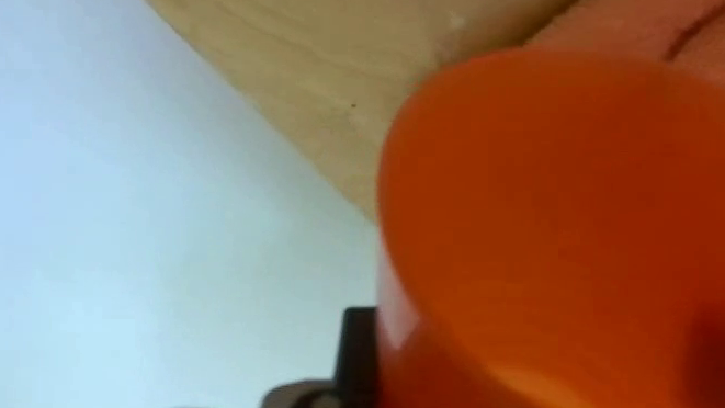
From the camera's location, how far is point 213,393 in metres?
0.473

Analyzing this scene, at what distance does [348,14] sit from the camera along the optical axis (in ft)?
0.683

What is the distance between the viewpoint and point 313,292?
455 mm

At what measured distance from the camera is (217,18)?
0.707ft

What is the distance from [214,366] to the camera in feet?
1.530

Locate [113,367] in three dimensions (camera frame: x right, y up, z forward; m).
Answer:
(-0.141, -0.094, 0.457)

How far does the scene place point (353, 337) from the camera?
0.143 metres

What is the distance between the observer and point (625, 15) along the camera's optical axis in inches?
7.14

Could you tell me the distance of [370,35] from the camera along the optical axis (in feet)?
0.716

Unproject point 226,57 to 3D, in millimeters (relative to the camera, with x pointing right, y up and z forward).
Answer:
(-39, 42, 235)

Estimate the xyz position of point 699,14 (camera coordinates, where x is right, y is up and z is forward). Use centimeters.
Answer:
(7.3, 4.1, 17.4)

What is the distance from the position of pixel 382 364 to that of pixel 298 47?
123 millimetres

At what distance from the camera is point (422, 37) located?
0.217 meters
